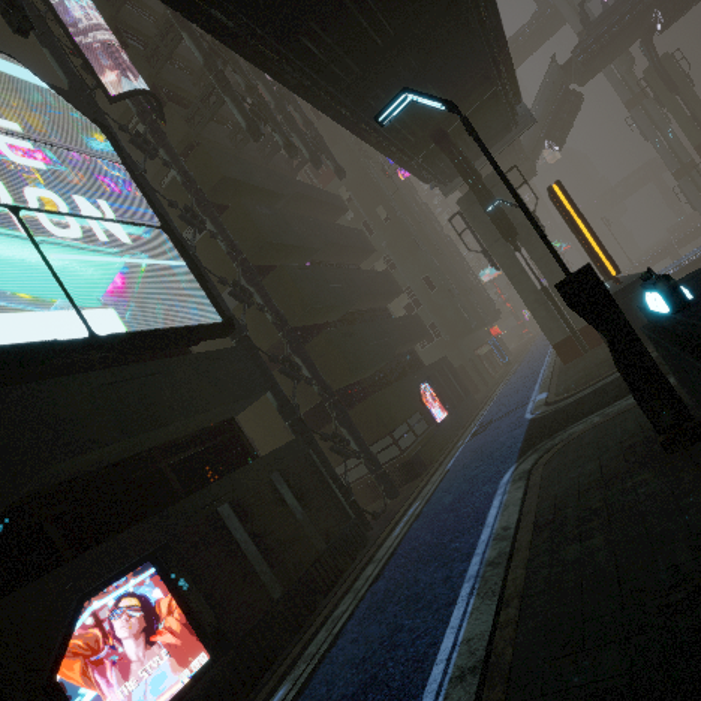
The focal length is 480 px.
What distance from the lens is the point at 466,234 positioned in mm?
80109

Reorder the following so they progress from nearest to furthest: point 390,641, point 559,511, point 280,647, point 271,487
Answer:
point 390,641
point 559,511
point 280,647
point 271,487

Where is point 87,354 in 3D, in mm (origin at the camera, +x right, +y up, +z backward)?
(-5915, -153, -11188)

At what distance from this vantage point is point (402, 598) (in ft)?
25.5

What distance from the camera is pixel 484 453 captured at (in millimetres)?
14611

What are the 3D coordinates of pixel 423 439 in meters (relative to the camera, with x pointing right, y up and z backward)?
(3.00, -3.70, -19.14)

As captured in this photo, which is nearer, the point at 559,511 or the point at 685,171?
the point at 559,511

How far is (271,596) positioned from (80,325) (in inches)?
255

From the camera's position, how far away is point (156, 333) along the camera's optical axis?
10791mm

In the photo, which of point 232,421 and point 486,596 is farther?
point 232,421

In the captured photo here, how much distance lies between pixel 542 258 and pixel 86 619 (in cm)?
2088

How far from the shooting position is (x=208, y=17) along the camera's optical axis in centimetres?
1113

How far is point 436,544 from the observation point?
9.29m

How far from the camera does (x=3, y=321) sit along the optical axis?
8.41 metres

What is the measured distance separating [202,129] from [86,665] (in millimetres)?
20496

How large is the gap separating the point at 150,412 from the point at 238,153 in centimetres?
1790

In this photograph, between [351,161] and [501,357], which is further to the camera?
[501,357]

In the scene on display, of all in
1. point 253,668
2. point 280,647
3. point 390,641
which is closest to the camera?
point 390,641

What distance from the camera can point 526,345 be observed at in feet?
180

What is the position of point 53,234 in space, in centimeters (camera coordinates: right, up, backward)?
(-606, 230, -1045)

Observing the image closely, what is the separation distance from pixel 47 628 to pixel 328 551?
6.13 meters

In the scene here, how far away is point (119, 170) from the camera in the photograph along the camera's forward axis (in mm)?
13598

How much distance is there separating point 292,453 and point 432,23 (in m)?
12.4
